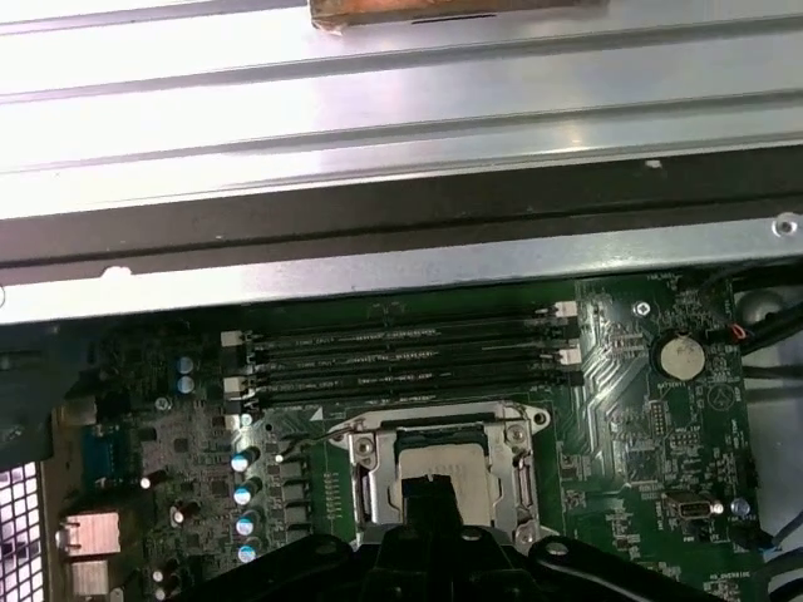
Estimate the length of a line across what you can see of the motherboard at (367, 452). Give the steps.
True size ≈ 30.5 cm
Opposite edges: (84, 467), (748, 434)
Apparent size = √((748 − 84)² + (467 − 434)²) = 665 px
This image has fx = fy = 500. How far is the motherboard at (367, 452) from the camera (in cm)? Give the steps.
Depth = focal length × true size / apparent size = 500 × 30.5 / 665 = 22.9 cm
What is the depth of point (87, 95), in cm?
26.6
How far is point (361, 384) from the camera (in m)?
0.23
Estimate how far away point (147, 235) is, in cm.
8.5
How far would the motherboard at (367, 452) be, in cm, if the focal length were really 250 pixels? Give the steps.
Depth = focal length × true size / apparent size = 250 × 30.5 / 665 = 11.5 cm
